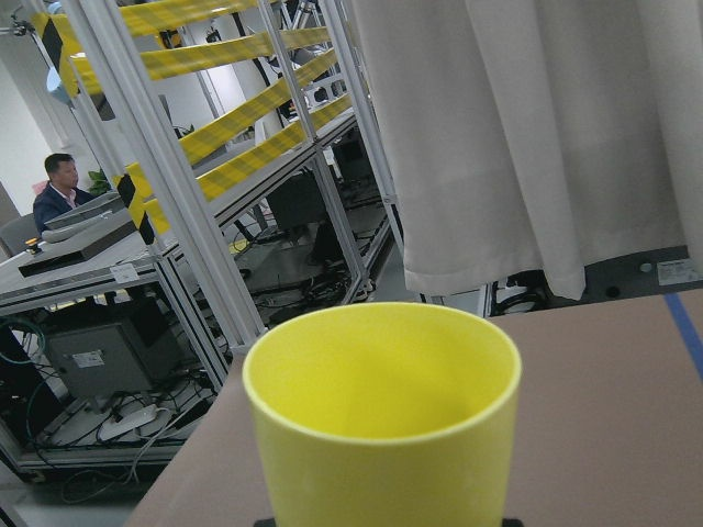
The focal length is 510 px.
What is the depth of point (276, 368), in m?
0.144
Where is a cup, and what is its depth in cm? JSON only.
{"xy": [385, 401], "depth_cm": 16.4}
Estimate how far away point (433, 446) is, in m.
0.100
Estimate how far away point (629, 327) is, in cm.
39.9
